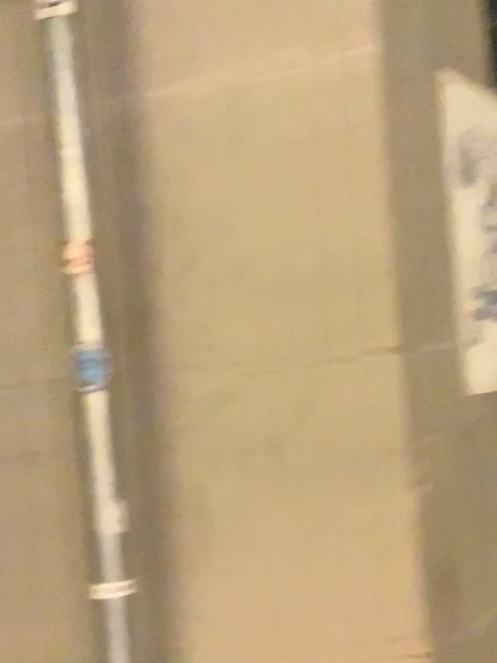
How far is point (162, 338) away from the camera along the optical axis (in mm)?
1614

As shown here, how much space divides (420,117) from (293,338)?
49cm

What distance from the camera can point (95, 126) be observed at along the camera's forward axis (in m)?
1.60

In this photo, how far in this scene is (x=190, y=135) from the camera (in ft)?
5.23

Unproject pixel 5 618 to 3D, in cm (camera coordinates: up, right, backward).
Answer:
(-51, -43, -171)

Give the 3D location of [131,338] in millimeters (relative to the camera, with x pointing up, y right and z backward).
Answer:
(-12, -196, -1633)

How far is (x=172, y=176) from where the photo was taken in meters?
1.60

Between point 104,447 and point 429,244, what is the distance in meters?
0.68

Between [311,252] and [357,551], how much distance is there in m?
0.47

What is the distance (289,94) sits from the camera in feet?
5.07

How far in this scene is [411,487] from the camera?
1.53m

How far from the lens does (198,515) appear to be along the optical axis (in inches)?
62.4

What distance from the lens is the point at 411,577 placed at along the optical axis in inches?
59.4

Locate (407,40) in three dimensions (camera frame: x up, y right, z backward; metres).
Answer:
(0.50, 0.27, -1.66)

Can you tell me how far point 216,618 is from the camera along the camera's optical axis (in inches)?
61.4

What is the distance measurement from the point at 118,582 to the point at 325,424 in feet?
1.53
